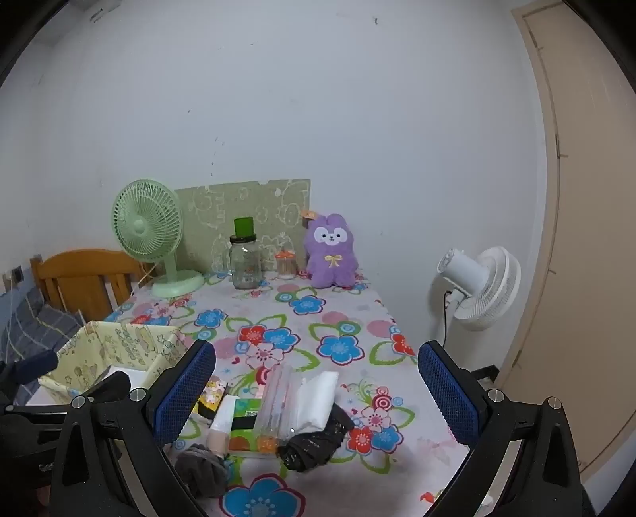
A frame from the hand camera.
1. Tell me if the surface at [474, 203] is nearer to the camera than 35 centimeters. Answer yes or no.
No.
